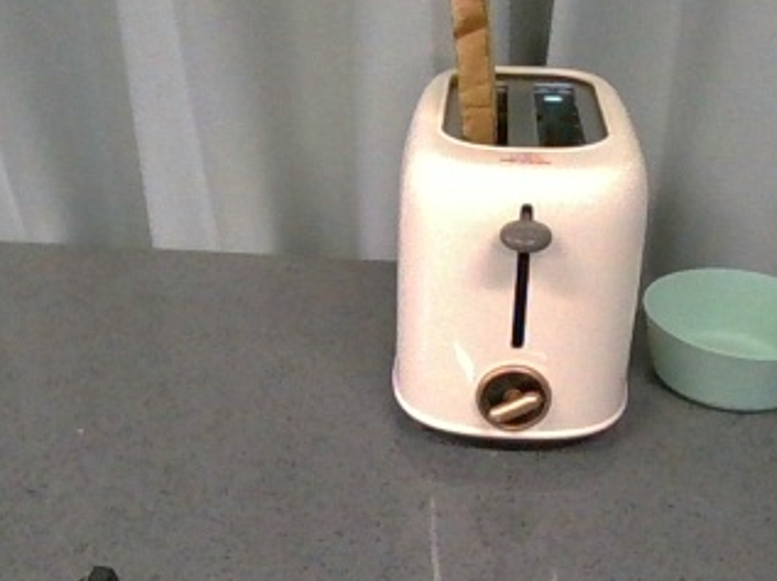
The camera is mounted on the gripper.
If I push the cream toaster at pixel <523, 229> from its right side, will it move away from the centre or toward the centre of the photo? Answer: toward the centre
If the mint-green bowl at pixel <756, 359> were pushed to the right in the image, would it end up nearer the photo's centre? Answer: no
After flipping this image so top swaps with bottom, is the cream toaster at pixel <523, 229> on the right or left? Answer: right
